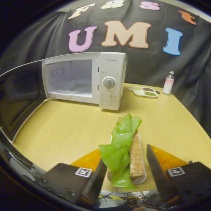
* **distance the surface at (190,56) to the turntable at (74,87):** 93.4 cm.
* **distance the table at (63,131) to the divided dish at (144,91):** 54.7 cm.
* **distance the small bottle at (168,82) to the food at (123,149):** 64.4 cm.
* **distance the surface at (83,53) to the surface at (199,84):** 97.9 cm.
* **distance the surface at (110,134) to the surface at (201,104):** 88.1 cm.
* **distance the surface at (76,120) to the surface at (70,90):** 20.9 cm.
